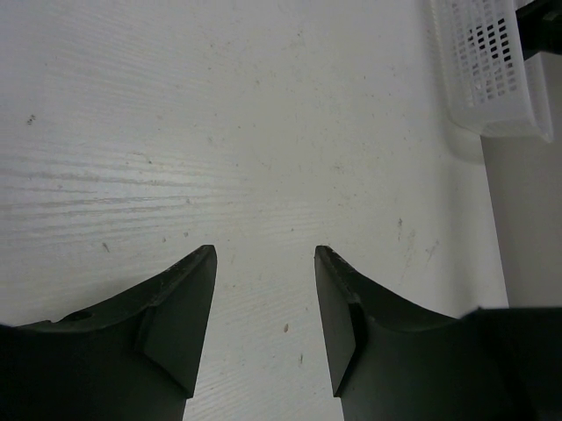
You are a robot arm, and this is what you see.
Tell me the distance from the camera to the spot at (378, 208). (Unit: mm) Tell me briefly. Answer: It's roughly 344 millimetres from the lens.
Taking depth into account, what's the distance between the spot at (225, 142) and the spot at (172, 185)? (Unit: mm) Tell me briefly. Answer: That's roughly 49 millimetres.
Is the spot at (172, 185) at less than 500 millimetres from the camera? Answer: yes
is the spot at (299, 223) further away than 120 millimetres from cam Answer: yes
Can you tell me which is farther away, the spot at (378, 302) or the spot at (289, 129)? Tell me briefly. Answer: I think the spot at (289, 129).
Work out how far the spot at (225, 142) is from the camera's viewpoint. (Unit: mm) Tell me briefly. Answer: Roughly 221 millimetres.
